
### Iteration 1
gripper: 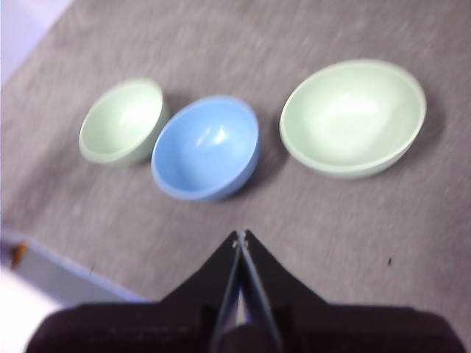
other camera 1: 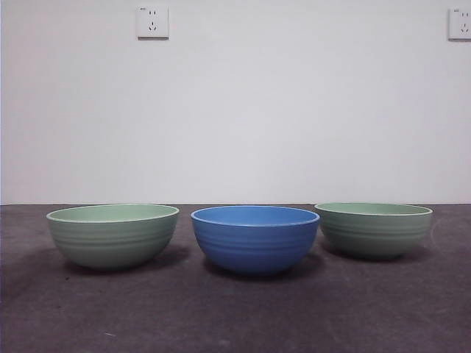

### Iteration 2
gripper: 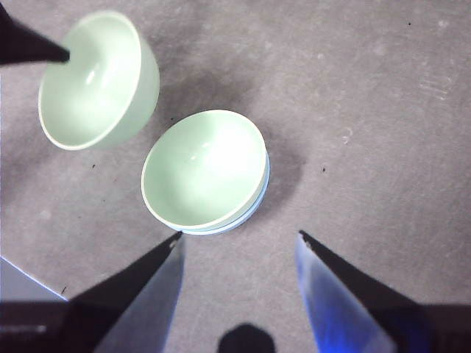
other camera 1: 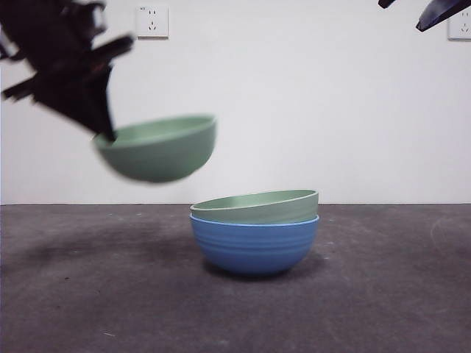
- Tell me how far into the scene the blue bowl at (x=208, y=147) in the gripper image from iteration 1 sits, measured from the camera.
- The depth is 44.1 cm.
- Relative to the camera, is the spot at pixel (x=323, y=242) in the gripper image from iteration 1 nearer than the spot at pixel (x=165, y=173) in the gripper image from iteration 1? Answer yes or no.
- yes
